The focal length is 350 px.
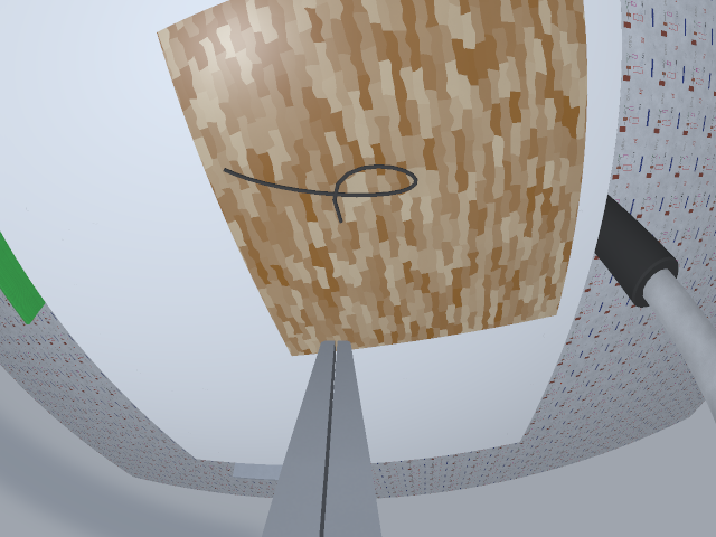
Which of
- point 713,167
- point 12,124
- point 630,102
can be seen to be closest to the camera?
point 12,124

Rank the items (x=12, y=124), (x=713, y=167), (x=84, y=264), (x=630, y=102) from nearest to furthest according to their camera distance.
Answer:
(x=12, y=124)
(x=84, y=264)
(x=630, y=102)
(x=713, y=167)

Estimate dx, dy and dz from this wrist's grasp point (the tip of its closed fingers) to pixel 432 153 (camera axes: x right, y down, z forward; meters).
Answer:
(0.072, -0.127, 0.166)

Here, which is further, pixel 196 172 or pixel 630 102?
pixel 630 102

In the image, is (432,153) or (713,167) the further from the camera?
(713,167)

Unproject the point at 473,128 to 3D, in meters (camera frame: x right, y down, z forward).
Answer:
(0.099, -0.120, 0.269)

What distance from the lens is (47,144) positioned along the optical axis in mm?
259

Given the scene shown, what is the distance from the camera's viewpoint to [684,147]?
3.503 feet

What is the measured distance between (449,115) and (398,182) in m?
0.07

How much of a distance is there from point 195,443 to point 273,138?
722 mm

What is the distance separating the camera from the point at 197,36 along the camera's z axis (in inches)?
8.57

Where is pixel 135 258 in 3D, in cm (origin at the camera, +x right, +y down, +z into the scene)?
(-26.4, -1.1, 35.5)

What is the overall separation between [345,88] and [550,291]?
32.9 cm

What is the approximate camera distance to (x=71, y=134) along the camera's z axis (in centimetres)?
25.7

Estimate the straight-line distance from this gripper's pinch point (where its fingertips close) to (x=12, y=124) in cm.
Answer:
45.7

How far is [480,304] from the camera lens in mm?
394

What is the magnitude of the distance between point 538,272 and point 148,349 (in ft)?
1.82

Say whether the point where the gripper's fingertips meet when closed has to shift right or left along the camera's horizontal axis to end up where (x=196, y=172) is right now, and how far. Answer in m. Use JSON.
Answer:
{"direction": "left", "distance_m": 0.145}

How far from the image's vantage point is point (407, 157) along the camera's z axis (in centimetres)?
28.8

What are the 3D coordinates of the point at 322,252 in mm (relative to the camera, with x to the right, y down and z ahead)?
(-36, -16, 349)

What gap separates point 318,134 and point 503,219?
196mm

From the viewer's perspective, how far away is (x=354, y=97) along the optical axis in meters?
0.26

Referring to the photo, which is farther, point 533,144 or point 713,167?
point 713,167

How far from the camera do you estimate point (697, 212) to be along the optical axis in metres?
1.27

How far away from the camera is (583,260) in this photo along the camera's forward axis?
353mm

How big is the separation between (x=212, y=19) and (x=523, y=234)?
35.4 centimetres
